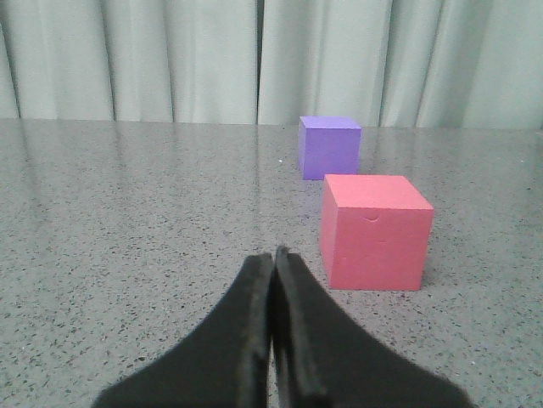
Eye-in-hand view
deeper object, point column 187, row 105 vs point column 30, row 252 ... point column 187, row 105
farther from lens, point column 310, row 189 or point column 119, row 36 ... point column 119, row 36
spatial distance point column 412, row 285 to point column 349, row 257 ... 4.7 centimetres
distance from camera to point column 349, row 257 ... 26.5 centimetres
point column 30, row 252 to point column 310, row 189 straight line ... 25.6 centimetres
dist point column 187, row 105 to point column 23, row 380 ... 55.8 centimetres
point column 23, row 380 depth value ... 19.9 centimetres
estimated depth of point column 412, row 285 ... 27.2 centimetres
